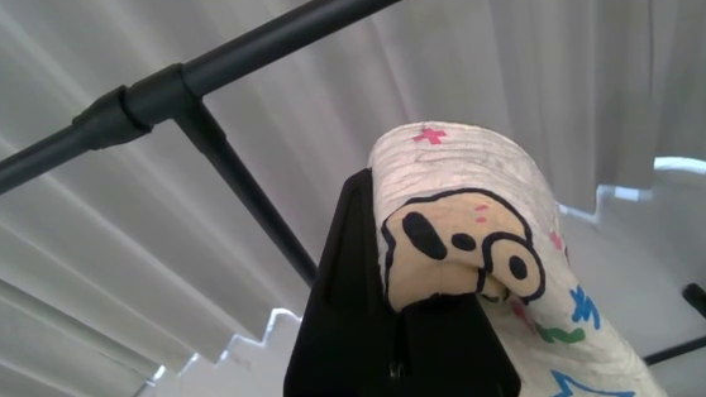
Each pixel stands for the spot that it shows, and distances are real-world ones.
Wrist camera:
Distance (the spot at (20,347), the spot at (453,56))	59.3 inches
the spot at (523,19) z-depth	36.5 inches
the spot at (662,170) observed depth	53.0 inches
nearer the camera, the spot at (282,311) or the spot at (273,163)	the spot at (273,163)
true distance the spot at (273,163) to the spot at (662,170)	48.7 inches
